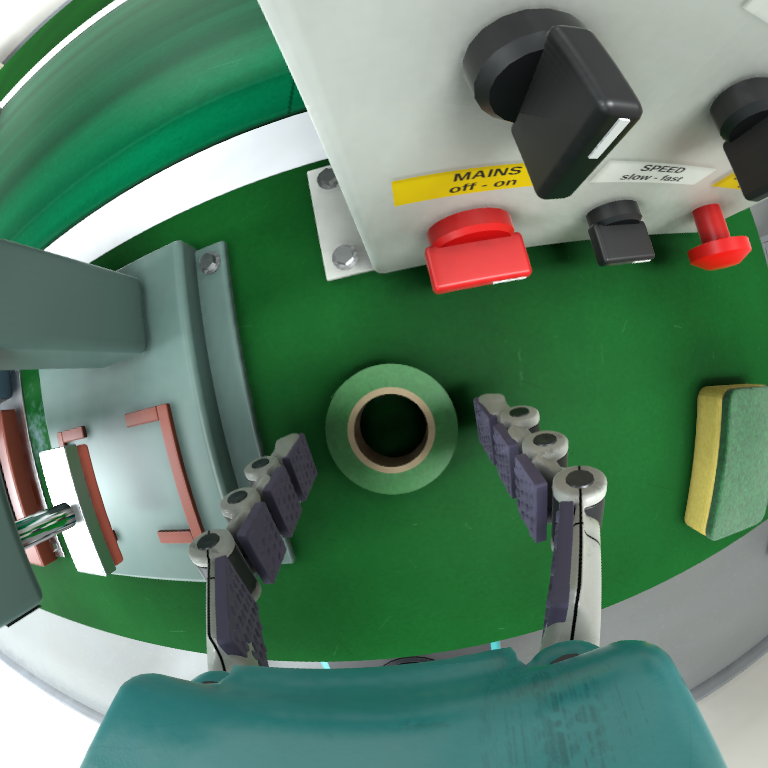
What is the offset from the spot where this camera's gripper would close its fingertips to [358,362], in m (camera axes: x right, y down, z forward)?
(-0.016, -0.040, 0.037)

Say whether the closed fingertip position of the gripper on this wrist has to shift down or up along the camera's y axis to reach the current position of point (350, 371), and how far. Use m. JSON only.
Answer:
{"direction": "up", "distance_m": 0.035}

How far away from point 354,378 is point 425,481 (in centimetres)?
5.9

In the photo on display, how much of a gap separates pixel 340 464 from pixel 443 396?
0.058m

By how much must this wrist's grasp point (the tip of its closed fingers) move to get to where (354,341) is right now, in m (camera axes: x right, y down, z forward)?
(-0.019, -0.050, 0.037)

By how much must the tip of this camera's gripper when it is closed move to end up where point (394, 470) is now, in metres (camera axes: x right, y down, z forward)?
(0.002, 0.012, 0.019)

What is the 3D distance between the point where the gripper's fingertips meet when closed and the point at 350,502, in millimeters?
59

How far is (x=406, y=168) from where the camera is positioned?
8.0cm

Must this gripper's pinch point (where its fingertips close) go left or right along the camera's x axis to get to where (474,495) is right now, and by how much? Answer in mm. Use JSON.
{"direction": "right", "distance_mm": 45}

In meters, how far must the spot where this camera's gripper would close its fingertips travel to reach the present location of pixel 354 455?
0.027

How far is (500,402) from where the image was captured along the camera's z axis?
0.142 meters

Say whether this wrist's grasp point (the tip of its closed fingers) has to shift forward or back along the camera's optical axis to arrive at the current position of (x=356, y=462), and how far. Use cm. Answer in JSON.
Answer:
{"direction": "forward", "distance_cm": 2.0}

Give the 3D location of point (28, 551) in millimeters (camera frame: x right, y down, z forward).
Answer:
(-340, 160, 195)

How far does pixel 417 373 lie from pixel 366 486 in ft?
0.193

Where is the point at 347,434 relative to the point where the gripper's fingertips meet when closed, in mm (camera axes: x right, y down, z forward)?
(-21, -5, 20)

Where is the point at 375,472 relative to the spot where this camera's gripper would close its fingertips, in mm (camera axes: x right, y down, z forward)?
(-7, 13, 20)

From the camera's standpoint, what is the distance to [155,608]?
0.206m

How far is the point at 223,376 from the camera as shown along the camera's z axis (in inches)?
7.26

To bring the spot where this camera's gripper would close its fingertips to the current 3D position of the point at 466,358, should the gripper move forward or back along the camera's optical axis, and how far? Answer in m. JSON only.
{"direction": "forward", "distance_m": 0.033}

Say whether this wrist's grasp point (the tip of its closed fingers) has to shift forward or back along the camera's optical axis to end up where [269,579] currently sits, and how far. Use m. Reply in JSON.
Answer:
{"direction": "back", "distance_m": 0.049}
